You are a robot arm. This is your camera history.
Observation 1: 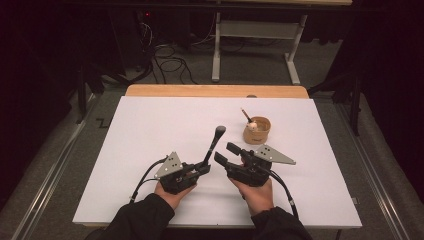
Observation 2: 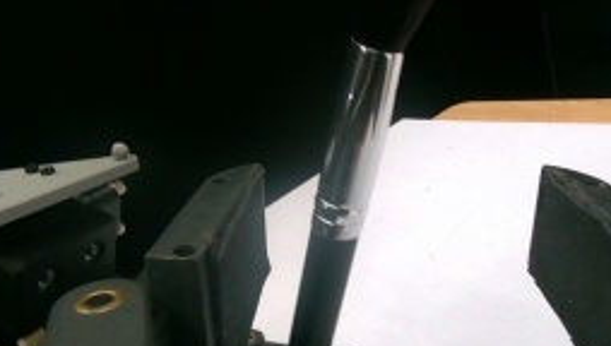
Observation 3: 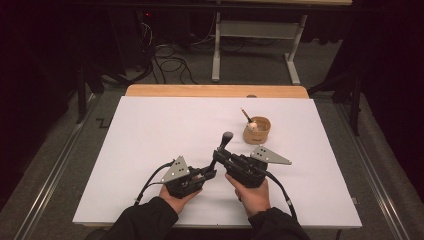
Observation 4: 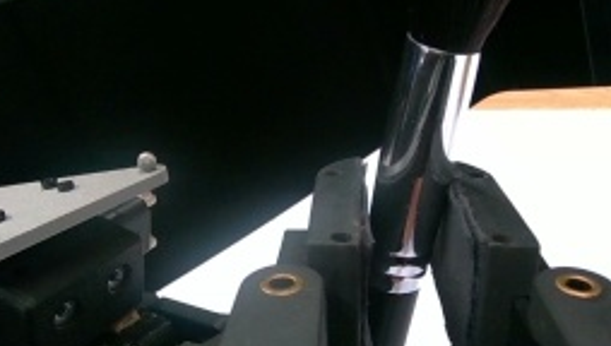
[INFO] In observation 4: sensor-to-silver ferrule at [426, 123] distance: 8.5 cm
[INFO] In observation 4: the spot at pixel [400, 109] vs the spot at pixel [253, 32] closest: the spot at pixel [400, 109]
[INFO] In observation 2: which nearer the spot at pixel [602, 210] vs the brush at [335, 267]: the spot at pixel [602, 210]
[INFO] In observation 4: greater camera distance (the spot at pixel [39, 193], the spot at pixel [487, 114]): the spot at pixel [487, 114]
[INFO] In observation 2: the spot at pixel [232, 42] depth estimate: 122.7 cm
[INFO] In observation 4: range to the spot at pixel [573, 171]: 36.8 cm
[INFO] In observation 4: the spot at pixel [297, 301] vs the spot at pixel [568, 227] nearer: the spot at pixel [297, 301]
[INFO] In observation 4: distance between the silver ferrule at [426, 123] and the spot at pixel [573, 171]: 33.5 cm
